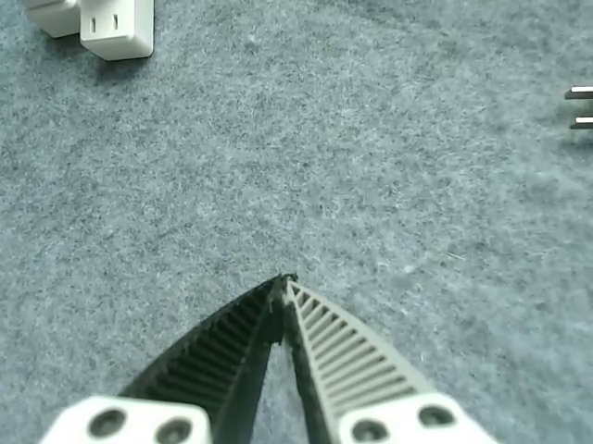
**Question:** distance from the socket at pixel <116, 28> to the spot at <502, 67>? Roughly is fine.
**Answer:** ~17 centimeters

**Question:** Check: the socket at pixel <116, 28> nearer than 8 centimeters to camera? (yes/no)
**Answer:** No.

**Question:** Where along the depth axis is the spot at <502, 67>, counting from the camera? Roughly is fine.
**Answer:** Close to 17 centimeters.

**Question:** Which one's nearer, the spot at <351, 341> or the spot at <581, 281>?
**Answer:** The spot at <351, 341> is closest.

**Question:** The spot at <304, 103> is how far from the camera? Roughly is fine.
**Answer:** Looks like 19 centimeters.

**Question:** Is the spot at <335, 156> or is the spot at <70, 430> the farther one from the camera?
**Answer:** The spot at <335, 156> is more distant.

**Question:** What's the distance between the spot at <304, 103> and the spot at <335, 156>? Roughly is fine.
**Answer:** Somewhere around 3 centimeters.

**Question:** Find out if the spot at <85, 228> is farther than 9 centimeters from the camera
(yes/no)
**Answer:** Yes.

